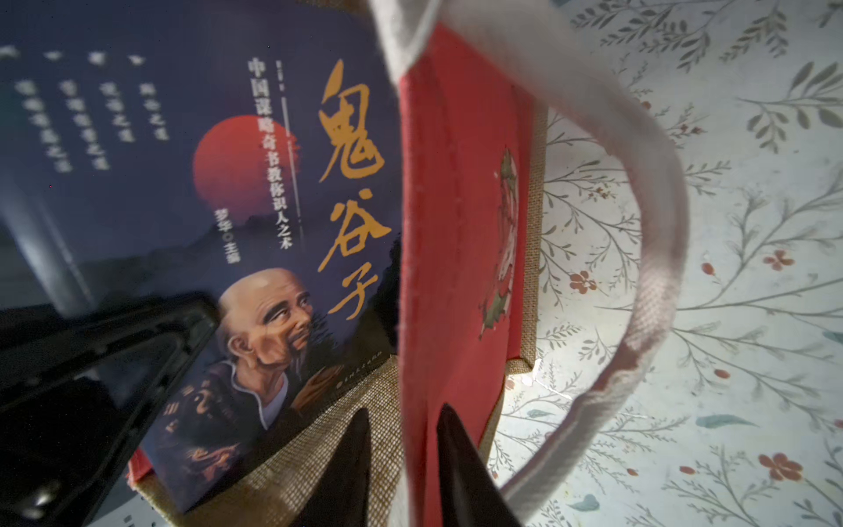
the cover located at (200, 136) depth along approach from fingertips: 3.4 cm.
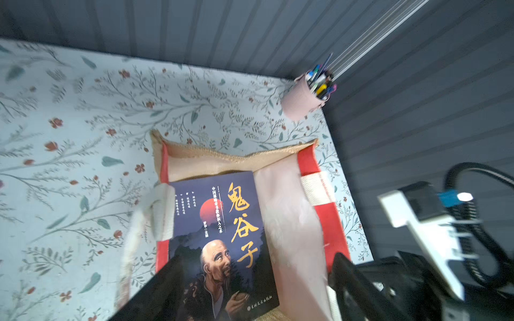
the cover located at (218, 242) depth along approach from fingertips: 11.9 cm.
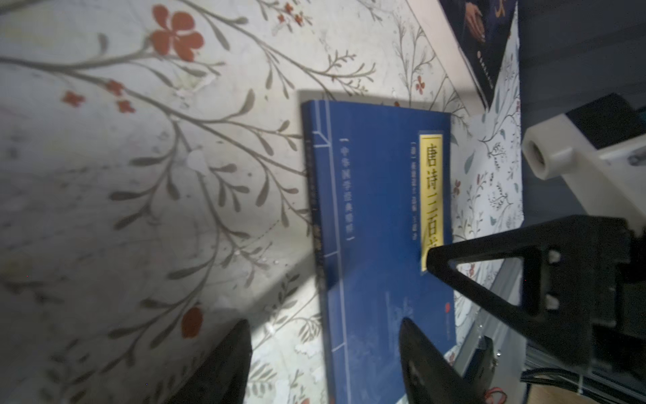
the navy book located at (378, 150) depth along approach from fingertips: 6.0 cm.
